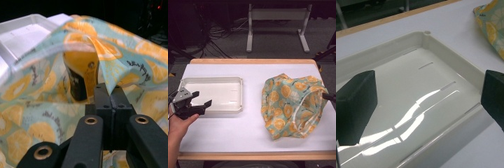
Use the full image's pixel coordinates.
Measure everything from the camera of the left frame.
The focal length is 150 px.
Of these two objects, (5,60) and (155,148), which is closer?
(155,148)

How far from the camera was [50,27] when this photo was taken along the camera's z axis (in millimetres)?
605

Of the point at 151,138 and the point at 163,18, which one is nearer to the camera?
the point at 151,138

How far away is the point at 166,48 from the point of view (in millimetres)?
1689

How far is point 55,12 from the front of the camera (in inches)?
54.13

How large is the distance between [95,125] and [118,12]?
74.14 inches

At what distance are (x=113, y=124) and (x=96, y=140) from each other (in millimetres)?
23

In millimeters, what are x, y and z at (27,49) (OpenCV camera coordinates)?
(-187, -115, 514)

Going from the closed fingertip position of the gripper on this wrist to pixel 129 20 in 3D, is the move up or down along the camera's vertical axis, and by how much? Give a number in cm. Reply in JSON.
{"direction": "up", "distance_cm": 71.3}

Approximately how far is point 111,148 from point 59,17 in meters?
0.731

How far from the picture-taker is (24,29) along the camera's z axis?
633 millimetres

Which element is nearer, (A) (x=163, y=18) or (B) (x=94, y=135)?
(B) (x=94, y=135)

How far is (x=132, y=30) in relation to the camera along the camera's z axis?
1.713m

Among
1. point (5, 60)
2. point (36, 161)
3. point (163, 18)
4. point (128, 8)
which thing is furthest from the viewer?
point (163, 18)

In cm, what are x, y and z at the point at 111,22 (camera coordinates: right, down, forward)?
(31.9, -71.1, 172.4)

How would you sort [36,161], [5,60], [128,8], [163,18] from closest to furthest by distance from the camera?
[36,161], [5,60], [128,8], [163,18]

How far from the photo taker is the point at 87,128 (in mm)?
64

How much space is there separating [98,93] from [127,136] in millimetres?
31

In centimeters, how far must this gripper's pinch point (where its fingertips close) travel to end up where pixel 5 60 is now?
44.7

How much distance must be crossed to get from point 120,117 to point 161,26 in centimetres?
227.5

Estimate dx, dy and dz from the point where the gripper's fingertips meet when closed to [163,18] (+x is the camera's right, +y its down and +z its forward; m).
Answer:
(1.002, -0.846, 1.763)

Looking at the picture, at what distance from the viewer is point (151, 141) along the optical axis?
5.4cm

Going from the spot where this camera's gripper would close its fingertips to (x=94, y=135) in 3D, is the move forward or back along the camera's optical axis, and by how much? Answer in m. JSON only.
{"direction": "back", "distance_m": 0.052}

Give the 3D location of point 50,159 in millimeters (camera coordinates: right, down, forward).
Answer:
(-11, 25, 51)

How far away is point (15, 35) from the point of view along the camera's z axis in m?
0.596

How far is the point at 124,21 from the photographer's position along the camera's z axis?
1705 millimetres
